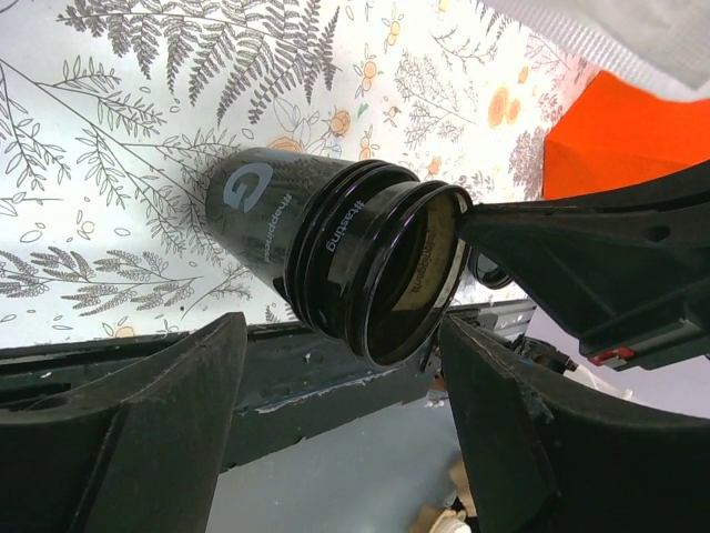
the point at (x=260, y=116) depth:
0.26 m
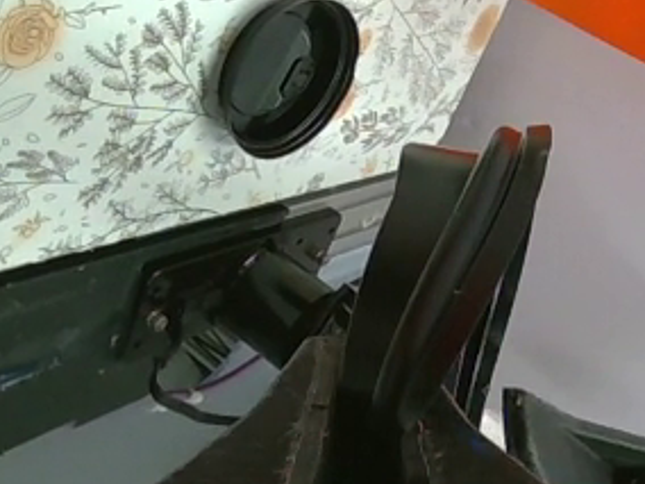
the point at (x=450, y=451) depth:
0.09 m
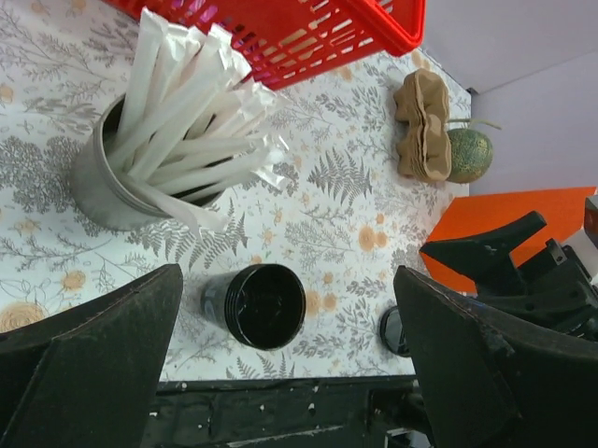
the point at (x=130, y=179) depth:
0.31 m
